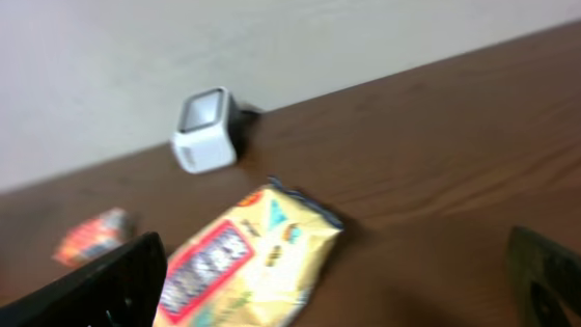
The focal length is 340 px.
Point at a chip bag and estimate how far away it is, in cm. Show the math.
Position in the image: (243, 269)
Edges: (189, 239), (307, 297)
Size in the image = √((307 - 189)² + (297 - 239)²) = 131 px
Actual size ≈ 10.9 cm
Depth = focal length × actual size / size in the image = 340 × 10.9 / 131 = 28.3 cm
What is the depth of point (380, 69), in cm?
61.0
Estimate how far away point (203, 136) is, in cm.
49.7
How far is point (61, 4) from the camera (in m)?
0.551
